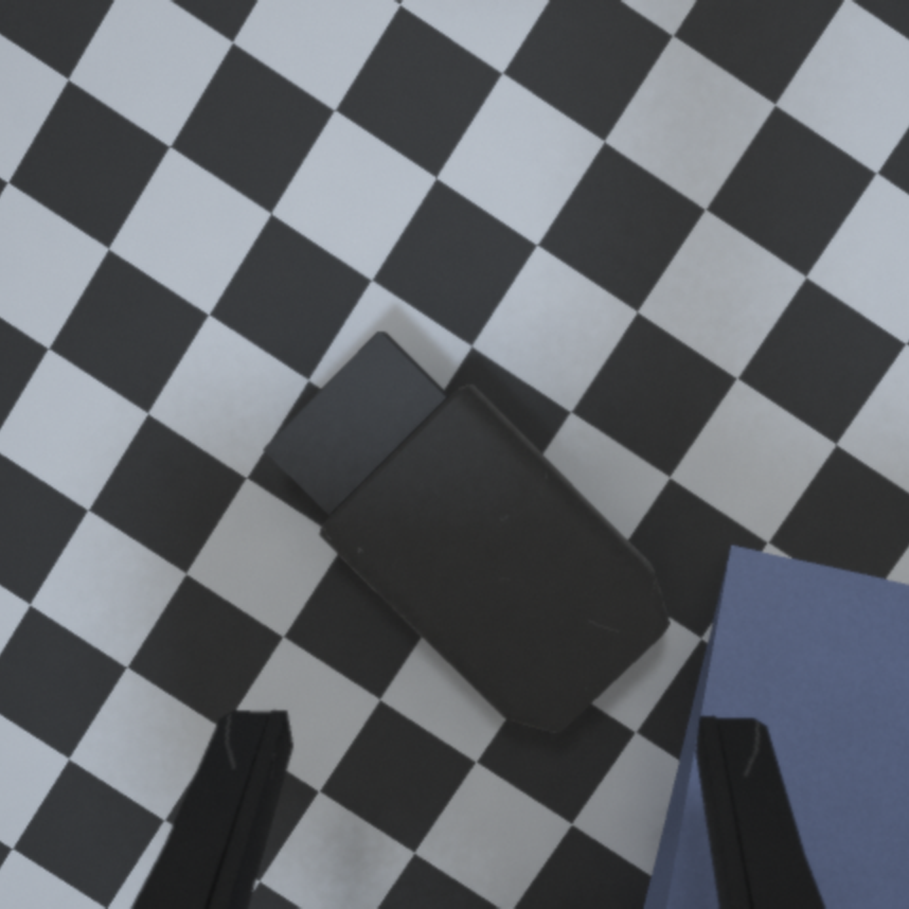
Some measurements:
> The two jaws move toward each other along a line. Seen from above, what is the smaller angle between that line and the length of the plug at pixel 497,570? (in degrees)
45 deg.
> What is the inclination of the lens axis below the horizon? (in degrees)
82 deg.
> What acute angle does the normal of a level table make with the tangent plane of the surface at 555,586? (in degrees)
90 deg.
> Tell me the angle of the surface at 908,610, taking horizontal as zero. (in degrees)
18 deg.
